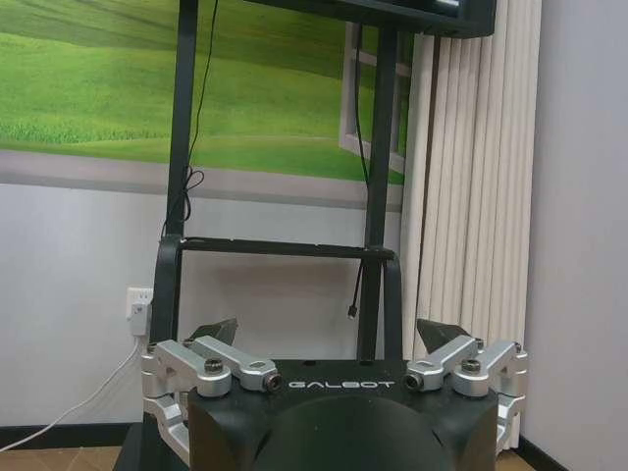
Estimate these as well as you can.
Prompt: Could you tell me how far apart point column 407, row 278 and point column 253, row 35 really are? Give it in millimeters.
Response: 792 millimeters

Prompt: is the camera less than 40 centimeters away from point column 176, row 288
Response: no

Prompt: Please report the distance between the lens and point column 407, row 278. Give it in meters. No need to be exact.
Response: 1.04 meters

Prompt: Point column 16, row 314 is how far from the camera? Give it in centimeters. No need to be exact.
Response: 98 centimeters

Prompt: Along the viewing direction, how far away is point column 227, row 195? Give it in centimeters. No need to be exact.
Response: 107 centimeters

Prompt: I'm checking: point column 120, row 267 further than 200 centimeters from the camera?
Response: no

